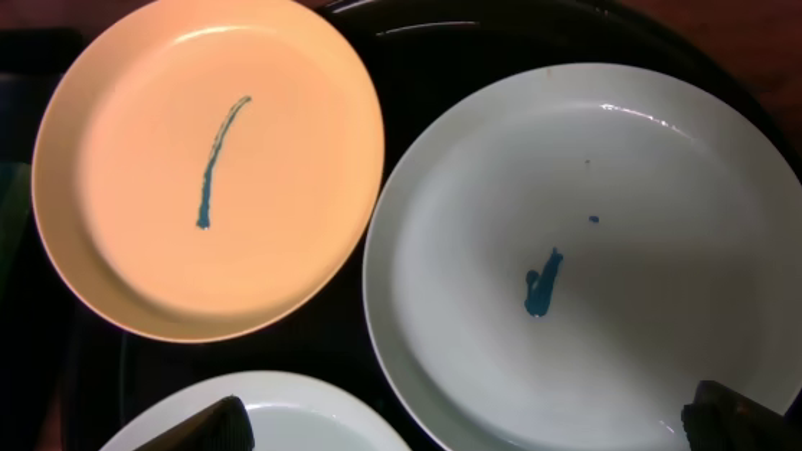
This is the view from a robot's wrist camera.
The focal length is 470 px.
If this photo were flipped top-to-bottom, on which side of centre would the yellow plate at [209, 149] be: right or left?
Answer: left
If I add a logo on one half, which half makes it overlap the yellow plate at [209, 149], left or right?
Answer: left
